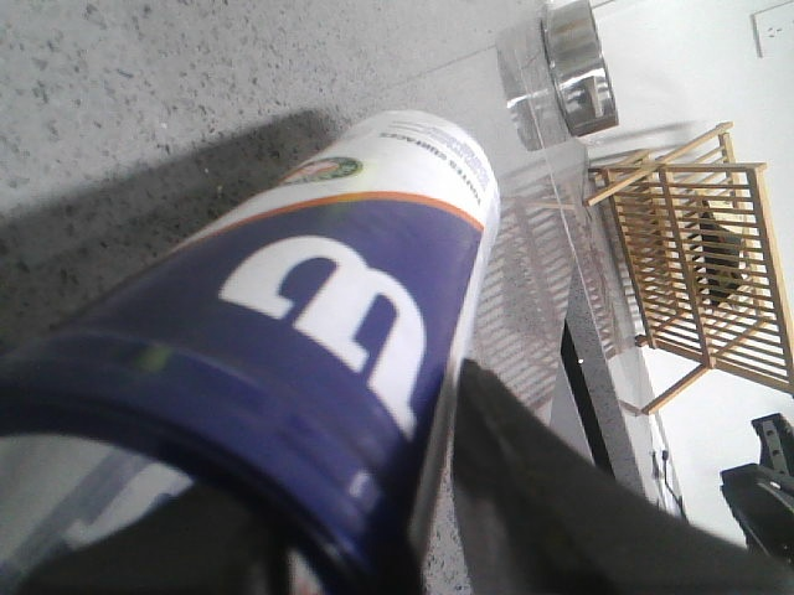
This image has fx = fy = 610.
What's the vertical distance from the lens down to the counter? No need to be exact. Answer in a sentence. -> The camera is 0.13 meters above the counter.
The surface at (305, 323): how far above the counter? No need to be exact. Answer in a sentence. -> Relative to the counter, the height of the surface at (305, 323) is 0.08 meters.
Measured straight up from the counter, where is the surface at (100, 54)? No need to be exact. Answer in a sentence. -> The surface at (100, 54) is 0.00 meters above the counter.
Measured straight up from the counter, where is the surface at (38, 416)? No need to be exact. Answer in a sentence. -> The surface at (38, 416) is 0.06 meters above the counter.
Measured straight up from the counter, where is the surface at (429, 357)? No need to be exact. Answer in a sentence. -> Measured up from the counter, the surface at (429, 357) is at 0.09 meters.
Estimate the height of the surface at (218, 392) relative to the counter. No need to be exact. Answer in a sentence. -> Measured up from the counter, the surface at (218, 392) is at 0.08 meters.
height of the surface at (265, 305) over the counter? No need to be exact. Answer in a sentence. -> Relative to the counter, the height of the surface at (265, 305) is 0.07 meters.
